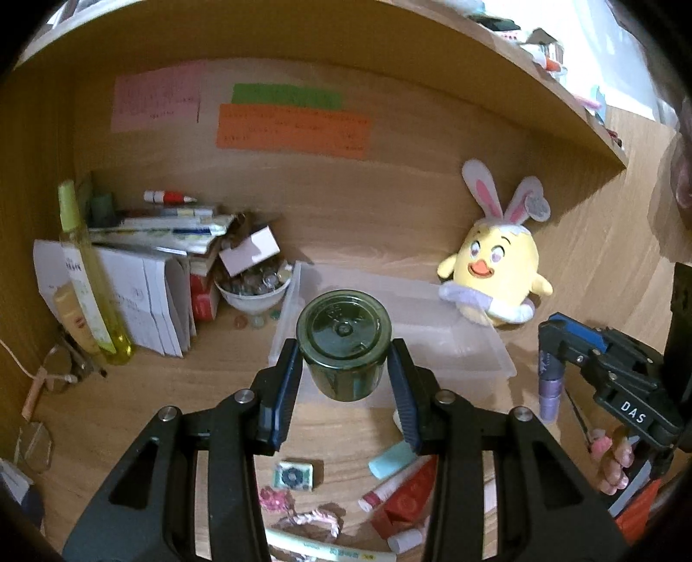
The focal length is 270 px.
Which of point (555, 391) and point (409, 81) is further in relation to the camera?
point (409, 81)

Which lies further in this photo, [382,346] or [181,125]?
[181,125]

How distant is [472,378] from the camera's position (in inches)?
9.15

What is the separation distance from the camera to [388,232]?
42.8cm

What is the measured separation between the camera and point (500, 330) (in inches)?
16.35

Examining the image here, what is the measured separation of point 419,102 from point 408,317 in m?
0.325

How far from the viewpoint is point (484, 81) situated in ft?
0.644

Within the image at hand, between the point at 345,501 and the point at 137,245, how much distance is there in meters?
0.316

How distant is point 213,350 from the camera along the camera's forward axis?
0.287 meters

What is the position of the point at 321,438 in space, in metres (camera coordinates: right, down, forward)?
(-0.024, 0.156, 0.226)

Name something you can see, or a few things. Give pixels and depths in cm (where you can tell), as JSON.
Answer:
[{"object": "green bottle", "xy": [343, 348], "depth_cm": 11.0}, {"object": "clear bin", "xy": [475, 346]}]

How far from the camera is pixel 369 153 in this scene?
349mm

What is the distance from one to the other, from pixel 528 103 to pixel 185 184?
45.8 centimetres

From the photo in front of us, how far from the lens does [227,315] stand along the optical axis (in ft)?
1.122

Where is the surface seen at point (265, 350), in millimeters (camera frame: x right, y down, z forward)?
(-99, 87, 308)

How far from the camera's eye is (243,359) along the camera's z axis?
11.37 inches

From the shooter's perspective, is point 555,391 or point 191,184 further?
point 191,184

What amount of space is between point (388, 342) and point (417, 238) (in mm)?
363
